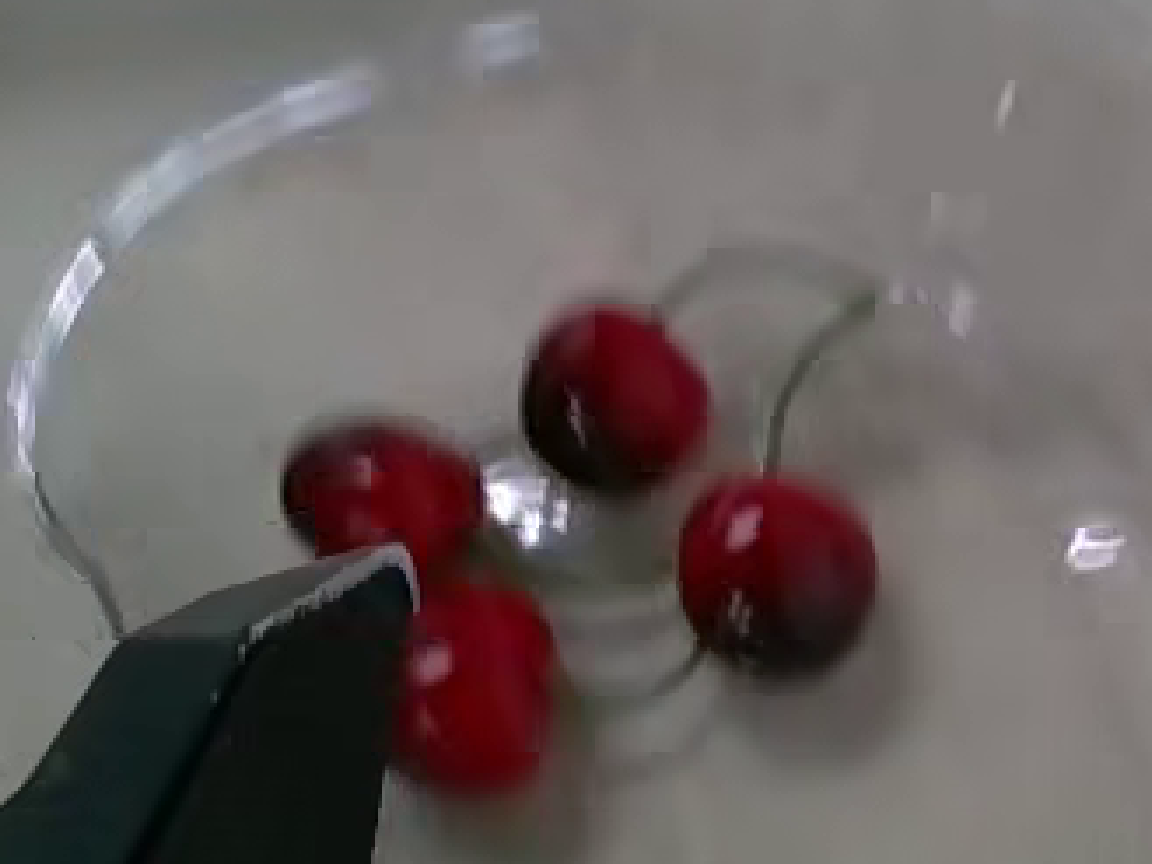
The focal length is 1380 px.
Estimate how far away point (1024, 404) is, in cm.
23.0
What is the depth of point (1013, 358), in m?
0.232
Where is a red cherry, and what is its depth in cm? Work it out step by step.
Location: (775, 557)
Endpoints: (681, 575), (877, 575)
Span in pixels = 877 - 681 = 196 px
Physical span ≈ 2.9 cm
Depth = focal length · physical span / span in pixels = 1380 · 2.9 / 196 = 20.4 cm
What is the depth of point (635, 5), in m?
0.276
